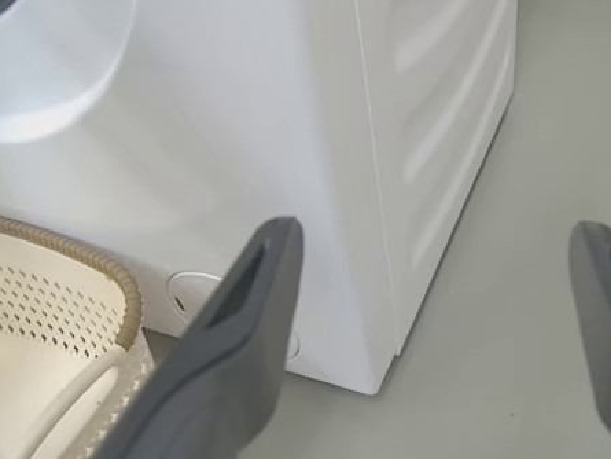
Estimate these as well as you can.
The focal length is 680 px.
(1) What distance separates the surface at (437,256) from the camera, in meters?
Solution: About 0.558 m.
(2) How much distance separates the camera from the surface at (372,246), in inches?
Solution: It's roughly 16.5 in from the lens.
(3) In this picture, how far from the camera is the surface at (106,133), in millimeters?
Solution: It's roughly 404 mm from the lens.
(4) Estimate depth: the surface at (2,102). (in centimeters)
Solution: 46.1 cm.
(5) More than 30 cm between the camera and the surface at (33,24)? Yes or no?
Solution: yes
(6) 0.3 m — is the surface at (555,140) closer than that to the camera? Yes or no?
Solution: no
